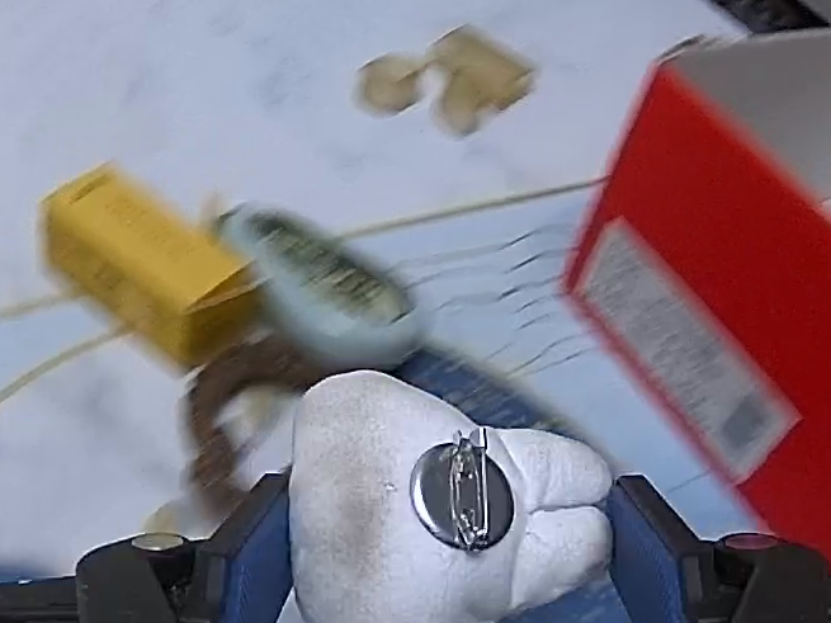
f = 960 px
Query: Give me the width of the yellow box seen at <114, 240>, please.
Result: The yellow box seen at <114, 240> is approximately 3.9 cm in width.
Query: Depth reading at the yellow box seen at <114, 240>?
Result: The yellow box seen at <114, 240> lies at roughly 29.9 cm from the camera.
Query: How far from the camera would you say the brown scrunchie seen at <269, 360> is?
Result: Relative to the camera, the brown scrunchie seen at <269, 360> sits at a depth of 30.7 cm.
